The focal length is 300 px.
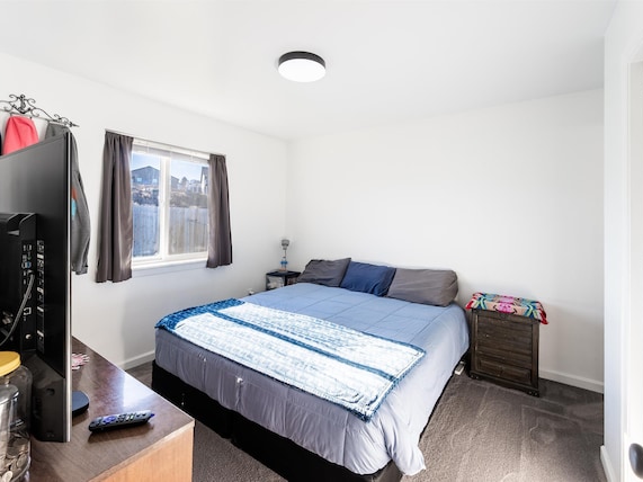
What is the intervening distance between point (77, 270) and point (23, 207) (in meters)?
1.68

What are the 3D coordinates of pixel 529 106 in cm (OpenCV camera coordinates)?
(192, -124, 270)

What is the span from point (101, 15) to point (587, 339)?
13.6ft

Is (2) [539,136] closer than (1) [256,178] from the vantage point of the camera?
Yes

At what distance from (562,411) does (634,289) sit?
1.42m

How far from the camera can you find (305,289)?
3.43m

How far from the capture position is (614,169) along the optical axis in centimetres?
152

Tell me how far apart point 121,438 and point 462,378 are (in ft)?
8.92

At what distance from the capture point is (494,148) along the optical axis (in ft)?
9.47

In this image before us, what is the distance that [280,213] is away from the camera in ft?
14.6

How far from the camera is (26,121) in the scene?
2.26 meters

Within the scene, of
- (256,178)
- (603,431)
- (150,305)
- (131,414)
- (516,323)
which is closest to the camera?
(131,414)

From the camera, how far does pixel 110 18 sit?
5.83 feet

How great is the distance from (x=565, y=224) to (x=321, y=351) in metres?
2.40

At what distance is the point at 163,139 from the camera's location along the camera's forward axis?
308cm

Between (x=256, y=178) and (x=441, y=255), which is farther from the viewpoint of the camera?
(x=256, y=178)

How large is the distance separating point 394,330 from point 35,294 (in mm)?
2040

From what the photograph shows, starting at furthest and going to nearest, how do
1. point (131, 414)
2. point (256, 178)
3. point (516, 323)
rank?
point (256, 178) → point (516, 323) → point (131, 414)

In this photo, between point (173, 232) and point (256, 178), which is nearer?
point (173, 232)

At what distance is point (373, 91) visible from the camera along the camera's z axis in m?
2.63

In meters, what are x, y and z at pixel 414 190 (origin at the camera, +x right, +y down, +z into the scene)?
(1.06, -0.56, 3.37)

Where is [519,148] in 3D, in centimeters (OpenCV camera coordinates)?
(187, -87, 276)

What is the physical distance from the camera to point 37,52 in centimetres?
217
